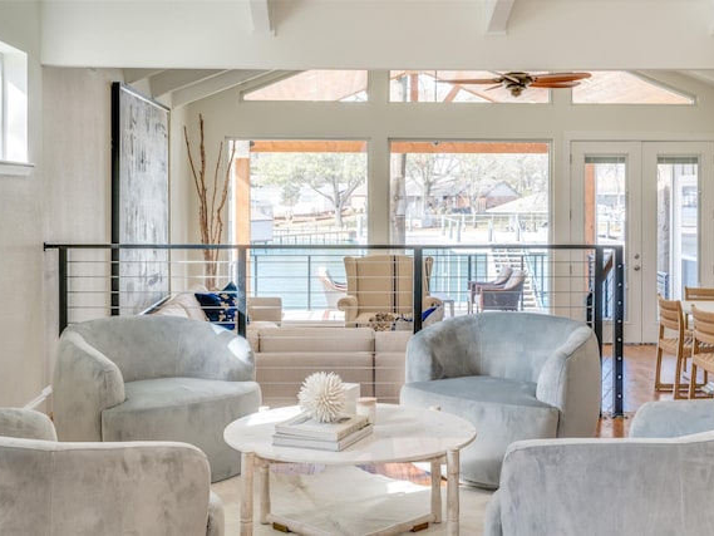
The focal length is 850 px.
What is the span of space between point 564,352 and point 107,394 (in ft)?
6.49

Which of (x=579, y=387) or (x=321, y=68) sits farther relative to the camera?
(x=321, y=68)

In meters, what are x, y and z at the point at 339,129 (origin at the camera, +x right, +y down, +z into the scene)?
(-0.18, -1.41, 8.65)

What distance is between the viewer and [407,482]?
147 inches

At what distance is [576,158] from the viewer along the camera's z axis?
866 cm

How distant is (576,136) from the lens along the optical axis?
864 cm

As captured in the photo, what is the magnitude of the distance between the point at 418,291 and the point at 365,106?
4.18 m

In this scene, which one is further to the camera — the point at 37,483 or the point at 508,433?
the point at 508,433

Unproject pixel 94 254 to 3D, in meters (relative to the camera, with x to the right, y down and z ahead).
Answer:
(-1.78, -0.09, 5.76)

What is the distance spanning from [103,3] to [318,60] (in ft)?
4.23

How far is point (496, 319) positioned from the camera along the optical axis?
14.1ft

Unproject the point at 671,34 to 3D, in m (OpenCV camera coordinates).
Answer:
(1.88, -1.39, 5.02)

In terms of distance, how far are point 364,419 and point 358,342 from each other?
1743mm

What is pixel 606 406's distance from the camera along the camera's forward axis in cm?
533

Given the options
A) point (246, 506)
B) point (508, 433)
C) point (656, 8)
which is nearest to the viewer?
point (246, 506)

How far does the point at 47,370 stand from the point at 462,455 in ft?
8.57

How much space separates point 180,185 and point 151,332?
4.23 metres

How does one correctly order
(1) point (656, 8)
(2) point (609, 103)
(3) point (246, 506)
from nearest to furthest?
(3) point (246, 506)
(1) point (656, 8)
(2) point (609, 103)

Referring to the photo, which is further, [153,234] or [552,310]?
[552,310]

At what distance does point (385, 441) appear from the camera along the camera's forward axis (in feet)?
9.56

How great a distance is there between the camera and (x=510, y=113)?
8.63 metres

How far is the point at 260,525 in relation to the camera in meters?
3.26

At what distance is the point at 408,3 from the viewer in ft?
16.5
